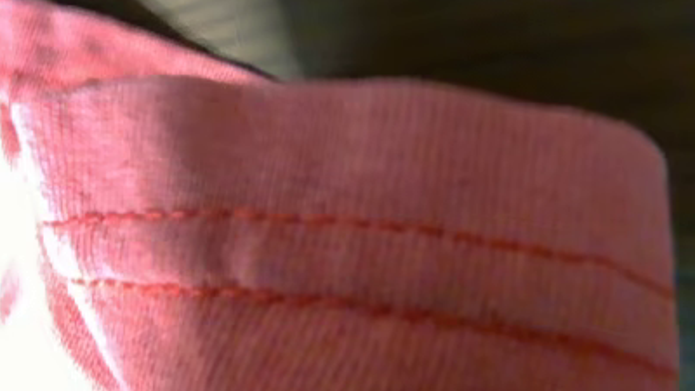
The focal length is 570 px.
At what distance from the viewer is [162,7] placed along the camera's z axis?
8.6 centimetres

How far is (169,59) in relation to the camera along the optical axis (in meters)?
0.089

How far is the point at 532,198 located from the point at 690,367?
0.102 ft

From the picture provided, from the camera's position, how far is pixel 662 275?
0.200 ft

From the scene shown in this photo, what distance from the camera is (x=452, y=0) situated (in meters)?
0.062

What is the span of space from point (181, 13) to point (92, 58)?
0.071 feet

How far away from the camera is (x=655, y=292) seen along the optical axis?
0.061 meters

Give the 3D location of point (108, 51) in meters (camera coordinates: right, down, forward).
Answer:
(-0.040, -0.024, 0.094)

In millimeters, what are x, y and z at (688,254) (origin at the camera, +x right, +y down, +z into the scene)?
(37, 6, 62)

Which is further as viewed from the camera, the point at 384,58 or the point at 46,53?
the point at 46,53

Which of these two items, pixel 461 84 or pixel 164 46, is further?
pixel 164 46

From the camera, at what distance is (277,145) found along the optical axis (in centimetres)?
6.2

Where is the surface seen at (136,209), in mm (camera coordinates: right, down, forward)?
(-23, 2, 62)

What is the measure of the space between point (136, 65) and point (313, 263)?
0.178 feet

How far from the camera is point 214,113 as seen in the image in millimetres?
62

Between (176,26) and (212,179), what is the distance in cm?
3.7

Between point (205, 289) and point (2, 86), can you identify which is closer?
point (205, 289)

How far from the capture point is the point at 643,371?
0.203ft

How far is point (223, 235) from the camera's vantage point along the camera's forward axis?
0.060 m

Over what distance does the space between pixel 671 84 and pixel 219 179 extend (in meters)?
0.047
